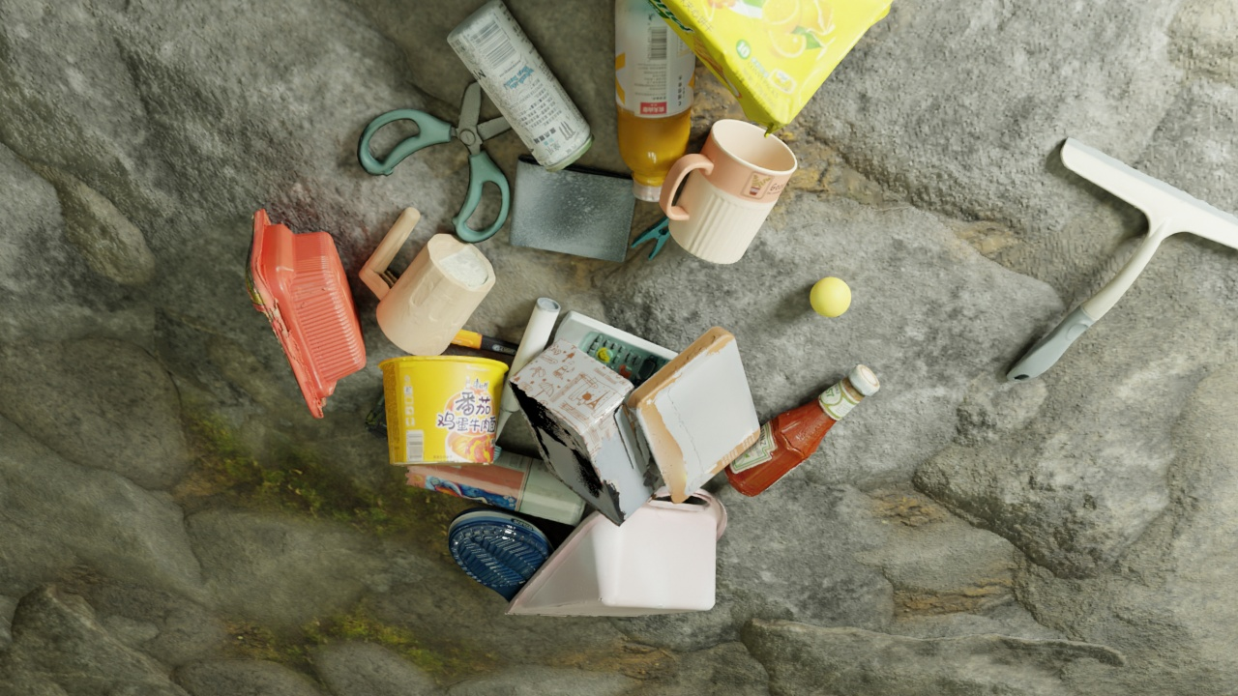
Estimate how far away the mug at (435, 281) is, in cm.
91.4
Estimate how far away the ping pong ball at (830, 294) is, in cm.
89.0
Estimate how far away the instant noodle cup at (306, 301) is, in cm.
90.6
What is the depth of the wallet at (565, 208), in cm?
87.5
